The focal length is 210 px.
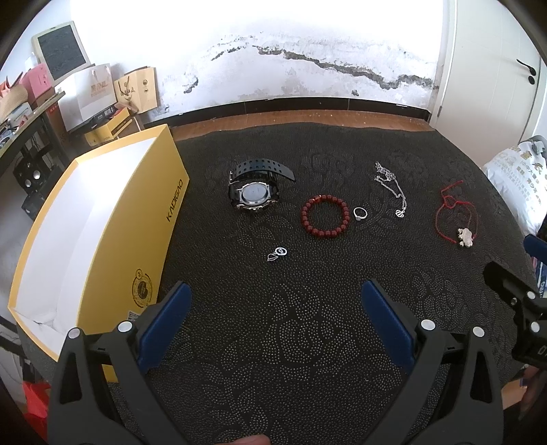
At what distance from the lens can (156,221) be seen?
215mm

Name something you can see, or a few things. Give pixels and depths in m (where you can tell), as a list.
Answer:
- small silver charm [277, 253]: 0.232 m
- silver chain necklace [391, 187]
- silver ring [360, 212]
- open yellow box [99, 219]: 0.283 m
- black watch [255, 190]: 0.279 m
- silver pendant [456, 219]

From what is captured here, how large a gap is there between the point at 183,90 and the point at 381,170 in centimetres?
151.9

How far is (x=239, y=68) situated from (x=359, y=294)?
59.10 inches

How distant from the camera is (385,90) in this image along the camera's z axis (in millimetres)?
1235

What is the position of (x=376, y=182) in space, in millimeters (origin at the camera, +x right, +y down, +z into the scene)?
(159, -62, 297)

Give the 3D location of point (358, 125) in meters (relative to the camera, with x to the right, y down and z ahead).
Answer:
(0.575, -0.667, 1.259)

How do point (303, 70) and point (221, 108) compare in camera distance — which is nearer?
point (303, 70)

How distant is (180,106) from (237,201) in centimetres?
150.4

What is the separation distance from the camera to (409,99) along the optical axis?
1.256 metres

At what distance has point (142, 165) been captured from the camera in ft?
0.608

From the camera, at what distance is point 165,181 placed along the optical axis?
23.7cm

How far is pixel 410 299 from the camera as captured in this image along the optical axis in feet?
0.612

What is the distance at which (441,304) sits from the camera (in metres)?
0.174

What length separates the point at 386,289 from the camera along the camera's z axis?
0.649 feet

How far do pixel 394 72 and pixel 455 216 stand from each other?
1546 mm

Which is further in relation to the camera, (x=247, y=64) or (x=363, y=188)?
(x=247, y=64)

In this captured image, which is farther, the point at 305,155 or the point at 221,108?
the point at 221,108
